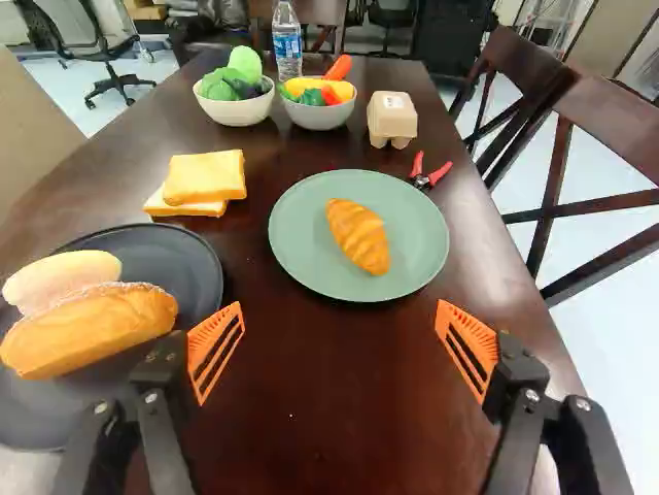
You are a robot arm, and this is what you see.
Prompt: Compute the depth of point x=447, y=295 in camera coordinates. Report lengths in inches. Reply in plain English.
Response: The range from the camera to point x=447, y=295 is 12.3 inches.

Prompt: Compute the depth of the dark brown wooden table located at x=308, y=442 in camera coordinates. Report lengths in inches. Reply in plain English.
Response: The range from the camera to the dark brown wooden table located at x=308, y=442 is 8.4 inches.

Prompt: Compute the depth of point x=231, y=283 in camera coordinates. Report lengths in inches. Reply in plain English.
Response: The range from the camera to point x=231, y=283 is 12.2 inches.

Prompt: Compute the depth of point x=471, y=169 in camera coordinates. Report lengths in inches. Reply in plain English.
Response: The range from the camera to point x=471, y=169 is 19.3 inches.

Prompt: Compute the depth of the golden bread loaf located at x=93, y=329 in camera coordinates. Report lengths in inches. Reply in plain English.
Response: The range from the camera to the golden bread loaf located at x=93, y=329 is 8.3 inches.

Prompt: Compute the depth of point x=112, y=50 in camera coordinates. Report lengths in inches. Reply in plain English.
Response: The range from the camera to point x=112, y=50 is 80.9 inches.

